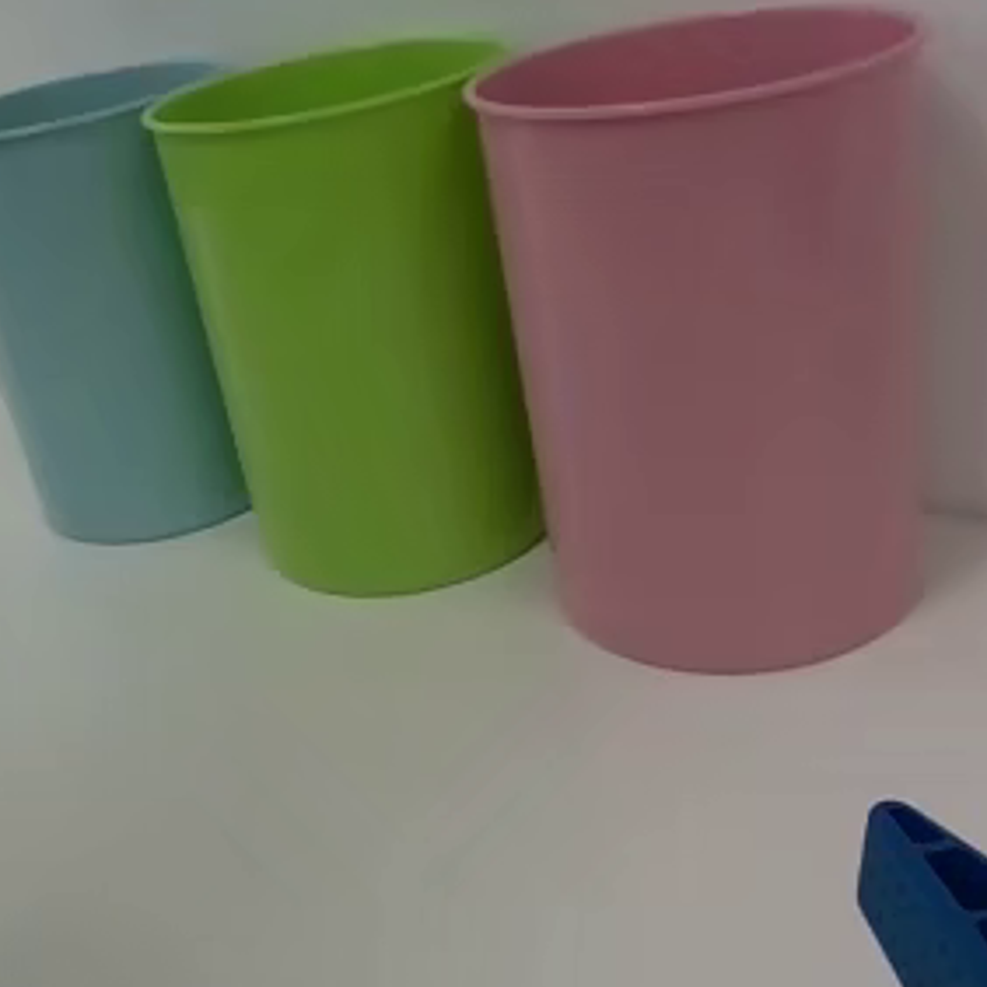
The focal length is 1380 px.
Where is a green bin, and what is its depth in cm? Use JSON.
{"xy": [344, 260], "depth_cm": 53.1}
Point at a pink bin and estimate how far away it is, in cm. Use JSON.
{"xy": [712, 285], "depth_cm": 43.4}
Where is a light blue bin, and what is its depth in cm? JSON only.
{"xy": [64, 229], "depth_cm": 62.2}
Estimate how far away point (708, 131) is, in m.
0.405
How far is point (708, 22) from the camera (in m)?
0.524
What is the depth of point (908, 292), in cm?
45.9
